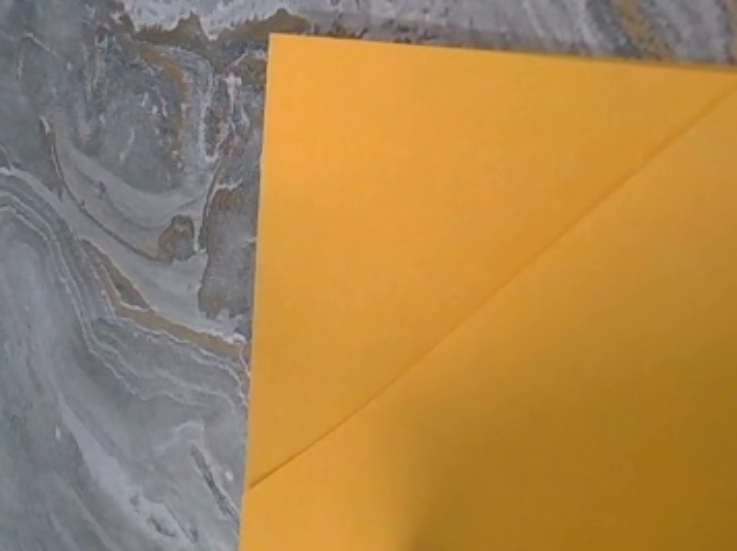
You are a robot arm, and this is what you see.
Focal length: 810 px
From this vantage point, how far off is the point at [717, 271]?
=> About 6.7 centimetres from the camera.
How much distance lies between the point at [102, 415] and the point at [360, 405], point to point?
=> I'd say 6.5 centimetres.
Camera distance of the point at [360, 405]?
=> Roughly 9.5 centimetres.
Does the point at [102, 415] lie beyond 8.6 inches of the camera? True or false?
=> false
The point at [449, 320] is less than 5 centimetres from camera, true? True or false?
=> false
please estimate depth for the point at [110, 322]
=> The depth is 13.5 centimetres.
